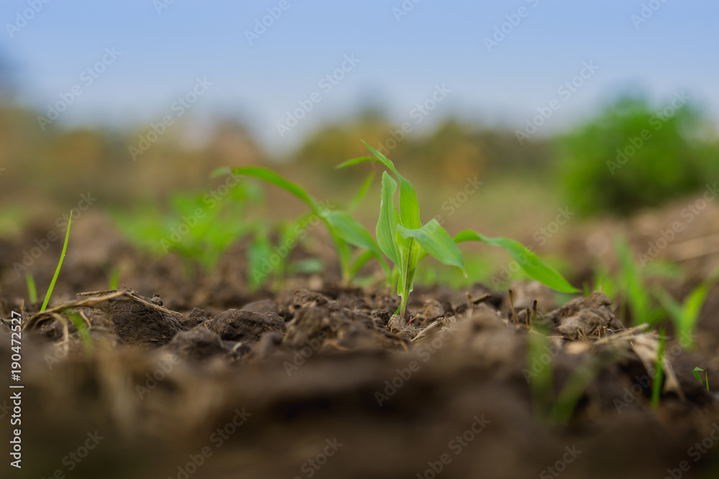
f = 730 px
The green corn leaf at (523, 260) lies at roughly 39.8 cm from the camera.
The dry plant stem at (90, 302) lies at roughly 34.3 cm from the camera.
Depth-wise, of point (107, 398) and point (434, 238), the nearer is point (107, 398).
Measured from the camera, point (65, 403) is 26.4 cm away.
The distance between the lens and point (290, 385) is 26.3 cm.
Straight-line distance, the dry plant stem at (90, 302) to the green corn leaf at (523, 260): 22.4 cm.
